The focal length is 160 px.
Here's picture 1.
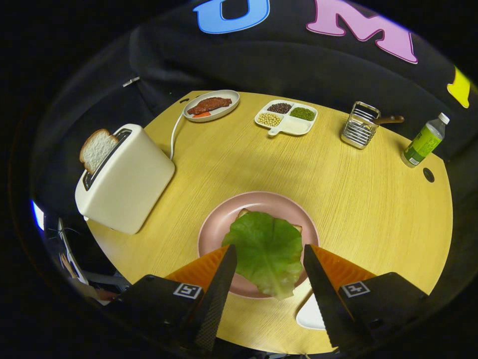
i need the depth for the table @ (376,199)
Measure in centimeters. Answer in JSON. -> {"estimate_cm": 24.3}
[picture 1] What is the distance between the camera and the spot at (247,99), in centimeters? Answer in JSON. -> {"estimate_cm": 54.1}
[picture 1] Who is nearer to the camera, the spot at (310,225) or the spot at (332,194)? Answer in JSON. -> {"estimate": "spot at (310,225)"}
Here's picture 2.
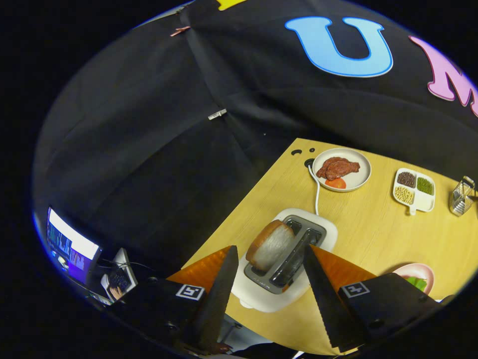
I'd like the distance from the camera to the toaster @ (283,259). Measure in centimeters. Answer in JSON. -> {"estimate_cm": 22.1}
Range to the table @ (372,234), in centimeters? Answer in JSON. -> {"estimate_cm": 29.2}
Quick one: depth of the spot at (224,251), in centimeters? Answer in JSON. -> {"estimate_cm": 13.3}
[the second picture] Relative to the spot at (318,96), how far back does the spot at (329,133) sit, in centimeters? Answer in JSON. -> {"estimate_cm": 11.1}
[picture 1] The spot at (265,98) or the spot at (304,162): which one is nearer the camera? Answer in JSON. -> {"estimate": "spot at (304,162)"}
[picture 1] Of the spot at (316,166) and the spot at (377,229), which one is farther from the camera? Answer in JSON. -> {"estimate": "spot at (316,166)"}
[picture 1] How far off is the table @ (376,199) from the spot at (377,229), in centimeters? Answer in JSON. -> {"estimate_cm": 7.3}
